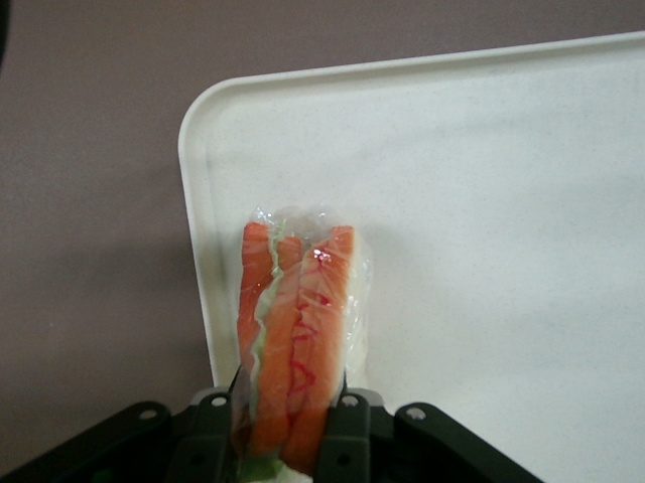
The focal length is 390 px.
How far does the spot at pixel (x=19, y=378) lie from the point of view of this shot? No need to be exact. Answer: 9 inches
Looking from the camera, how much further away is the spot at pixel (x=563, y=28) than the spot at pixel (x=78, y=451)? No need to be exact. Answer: 4 inches
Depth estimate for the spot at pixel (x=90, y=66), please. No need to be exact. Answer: 8 inches
